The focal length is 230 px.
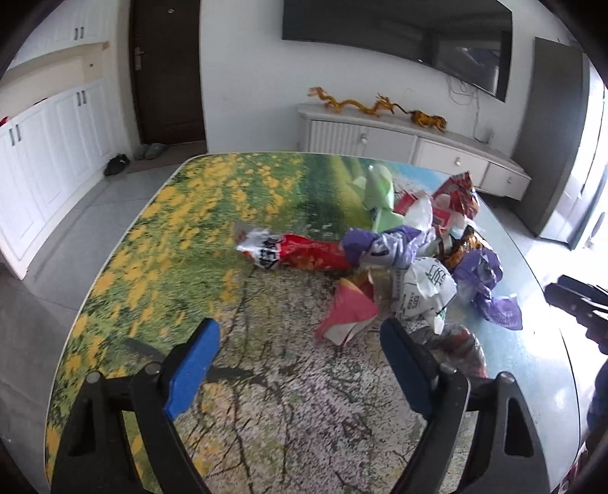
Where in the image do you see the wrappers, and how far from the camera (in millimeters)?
(407, 260), 164 millimeters

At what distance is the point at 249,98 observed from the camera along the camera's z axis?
43.96 inches

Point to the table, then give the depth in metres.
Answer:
(160, 236), 0.241 metres

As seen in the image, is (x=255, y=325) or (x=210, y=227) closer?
(x=255, y=325)

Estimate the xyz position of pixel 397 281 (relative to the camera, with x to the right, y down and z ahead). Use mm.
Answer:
(78, 20, 175)

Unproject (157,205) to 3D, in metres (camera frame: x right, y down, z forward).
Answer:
(-0.207, -0.073, 0.287)

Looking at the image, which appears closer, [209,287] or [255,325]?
[255,325]

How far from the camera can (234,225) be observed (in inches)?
10.10

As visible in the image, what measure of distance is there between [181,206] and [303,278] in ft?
0.658

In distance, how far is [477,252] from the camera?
17.7 centimetres

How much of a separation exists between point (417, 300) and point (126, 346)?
230 mm

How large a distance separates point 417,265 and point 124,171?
2218mm

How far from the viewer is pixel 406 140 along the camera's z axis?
3.403 ft

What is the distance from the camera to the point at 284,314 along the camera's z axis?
18.0cm

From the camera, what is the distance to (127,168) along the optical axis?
1.542m

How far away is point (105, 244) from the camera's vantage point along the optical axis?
0.905 meters

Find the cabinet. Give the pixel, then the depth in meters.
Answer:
[410, 141], 1.038 meters

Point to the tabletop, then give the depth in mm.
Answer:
(289, 399), 133 mm

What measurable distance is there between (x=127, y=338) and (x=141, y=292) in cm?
4.9

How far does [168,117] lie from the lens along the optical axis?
161.3 cm

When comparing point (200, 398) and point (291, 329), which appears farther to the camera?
point (291, 329)
